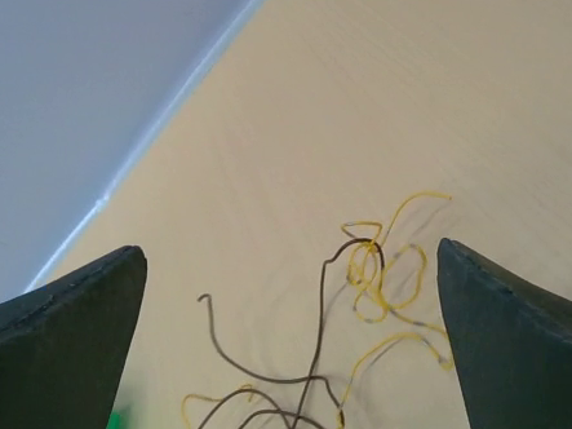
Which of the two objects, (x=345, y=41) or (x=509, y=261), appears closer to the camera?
(x=509, y=261)

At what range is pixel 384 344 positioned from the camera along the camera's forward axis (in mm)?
251

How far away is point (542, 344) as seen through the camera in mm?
83

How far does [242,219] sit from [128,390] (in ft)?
0.53

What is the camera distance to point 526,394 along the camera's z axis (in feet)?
0.29

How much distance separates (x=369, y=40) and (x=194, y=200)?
19.9 cm

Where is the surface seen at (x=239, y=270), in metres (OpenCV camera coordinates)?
(-0.032, 0.039, 0.359)

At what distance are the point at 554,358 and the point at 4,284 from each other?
2.333 feet

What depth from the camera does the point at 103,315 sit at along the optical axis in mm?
122

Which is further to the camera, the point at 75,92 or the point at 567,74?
the point at 75,92

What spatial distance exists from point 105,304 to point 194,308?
0.26m

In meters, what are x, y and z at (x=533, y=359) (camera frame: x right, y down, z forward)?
(0.042, 0.025, 0.086)

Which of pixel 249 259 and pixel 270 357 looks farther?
pixel 249 259

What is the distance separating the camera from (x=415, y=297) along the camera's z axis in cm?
24.8

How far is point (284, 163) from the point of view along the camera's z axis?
14.48 inches

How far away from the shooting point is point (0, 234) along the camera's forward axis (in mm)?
613

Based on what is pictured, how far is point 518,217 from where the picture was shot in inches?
8.77

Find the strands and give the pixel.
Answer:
(318, 387)
